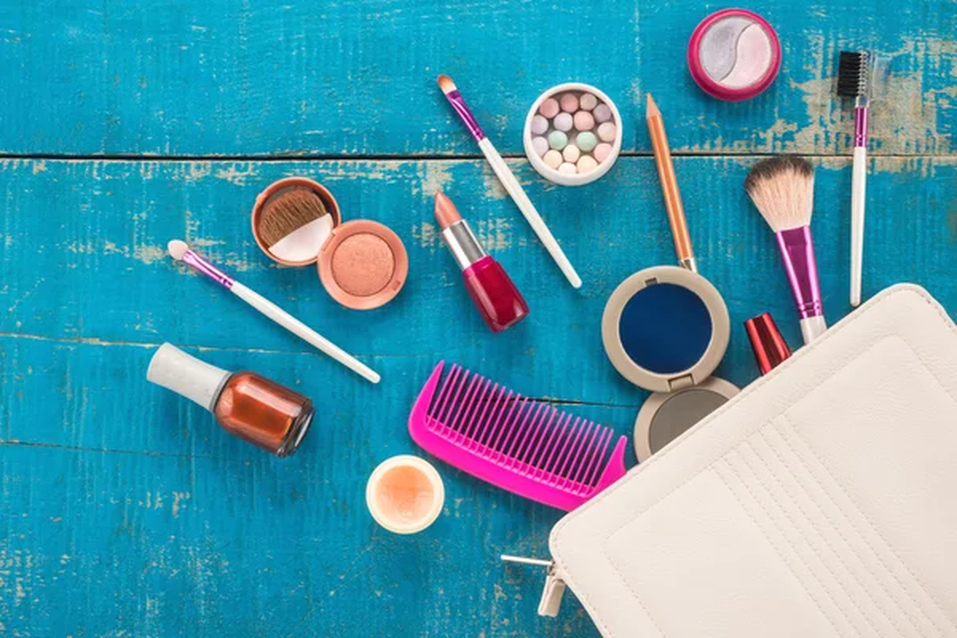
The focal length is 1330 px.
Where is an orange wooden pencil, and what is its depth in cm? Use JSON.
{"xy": [670, 187], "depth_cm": 65.8}
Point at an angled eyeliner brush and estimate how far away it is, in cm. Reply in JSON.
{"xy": [509, 181], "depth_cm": 66.3}
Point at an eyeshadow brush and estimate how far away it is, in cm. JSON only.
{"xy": [270, 310], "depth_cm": 66.6}
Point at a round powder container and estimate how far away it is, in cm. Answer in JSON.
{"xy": [669, 350], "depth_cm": 65.0}
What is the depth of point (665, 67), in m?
0.67
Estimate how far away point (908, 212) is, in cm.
66.3
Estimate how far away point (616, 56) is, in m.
0.67
